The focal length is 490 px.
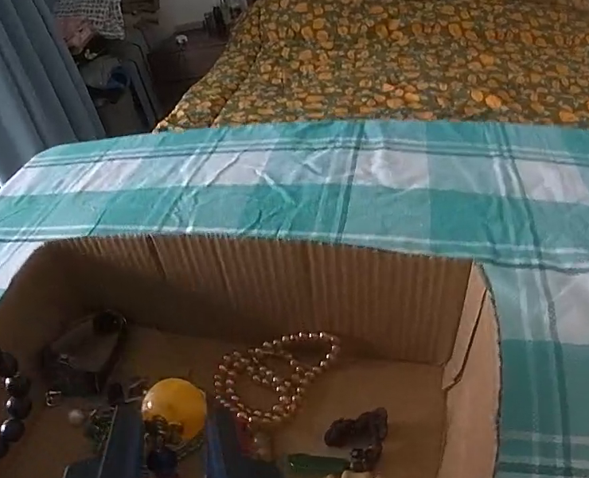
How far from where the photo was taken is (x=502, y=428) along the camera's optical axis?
0.268 metres

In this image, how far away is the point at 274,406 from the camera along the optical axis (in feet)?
0.957

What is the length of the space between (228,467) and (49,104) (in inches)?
75.05

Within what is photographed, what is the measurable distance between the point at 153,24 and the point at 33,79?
0.883m

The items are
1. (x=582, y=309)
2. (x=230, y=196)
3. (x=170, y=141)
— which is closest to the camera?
(x=582, y=309)

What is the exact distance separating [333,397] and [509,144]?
0.382m

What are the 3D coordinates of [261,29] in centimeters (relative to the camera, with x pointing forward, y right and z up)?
(186.5, -9.4, 85.3)

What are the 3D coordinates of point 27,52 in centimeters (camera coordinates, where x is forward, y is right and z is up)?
(154.0, -94.5, 73.1)

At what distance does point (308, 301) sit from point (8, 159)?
5.754 ft

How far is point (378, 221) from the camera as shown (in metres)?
0.438

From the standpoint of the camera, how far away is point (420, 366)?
308 millimetres

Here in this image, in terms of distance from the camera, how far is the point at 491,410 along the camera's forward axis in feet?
0.626

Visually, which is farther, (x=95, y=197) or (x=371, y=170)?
(x=95, y=197)

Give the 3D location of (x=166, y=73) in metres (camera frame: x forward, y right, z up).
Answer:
(2.327, -0.608, 0.851)

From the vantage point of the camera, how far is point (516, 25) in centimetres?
164.1

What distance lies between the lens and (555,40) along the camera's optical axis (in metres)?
1.589

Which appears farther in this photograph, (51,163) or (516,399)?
(51,163)

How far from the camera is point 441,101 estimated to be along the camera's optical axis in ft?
4.260

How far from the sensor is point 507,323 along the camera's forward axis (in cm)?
33.0

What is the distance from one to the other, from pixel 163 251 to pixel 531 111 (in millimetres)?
1237

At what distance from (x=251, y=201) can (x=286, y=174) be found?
55 mm

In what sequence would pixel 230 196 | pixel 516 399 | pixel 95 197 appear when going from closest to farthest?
1. pixel 516 399
2. pixel 230 196
3. pixel 95 197

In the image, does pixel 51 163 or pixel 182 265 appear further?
pixel 51 163
